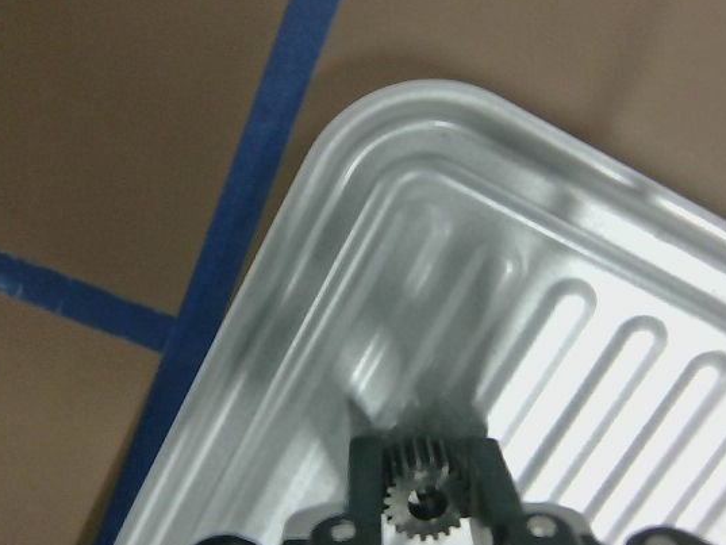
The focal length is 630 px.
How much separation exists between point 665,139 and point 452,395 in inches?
3.01

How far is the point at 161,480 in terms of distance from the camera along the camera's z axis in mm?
153

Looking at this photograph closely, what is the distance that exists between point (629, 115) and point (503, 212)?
3.5cm

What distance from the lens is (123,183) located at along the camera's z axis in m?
0.14

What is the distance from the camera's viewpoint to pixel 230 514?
0.527 ft

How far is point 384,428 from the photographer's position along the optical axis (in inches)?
6.10

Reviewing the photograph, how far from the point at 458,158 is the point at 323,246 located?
3.6 cm

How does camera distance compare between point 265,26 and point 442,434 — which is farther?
point 442,434

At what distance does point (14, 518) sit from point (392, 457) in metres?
0.10

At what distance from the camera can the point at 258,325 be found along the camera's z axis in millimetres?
146

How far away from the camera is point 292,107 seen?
0.14m

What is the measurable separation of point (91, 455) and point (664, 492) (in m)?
0.14

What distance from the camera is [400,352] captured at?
0.490ft

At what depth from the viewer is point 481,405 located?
0.15m

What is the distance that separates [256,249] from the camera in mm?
144

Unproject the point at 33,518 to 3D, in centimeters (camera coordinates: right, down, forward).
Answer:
(-8.4, 6.3, 16.3)

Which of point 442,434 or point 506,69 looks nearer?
point 506,69

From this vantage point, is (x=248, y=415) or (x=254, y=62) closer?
(x=254, y=62)

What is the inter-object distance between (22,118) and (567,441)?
0.15 meters

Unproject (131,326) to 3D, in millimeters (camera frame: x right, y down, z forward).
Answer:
(-54, 13, 149)

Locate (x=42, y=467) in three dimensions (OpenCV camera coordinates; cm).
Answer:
(-7.9, 4.8, 15.9)
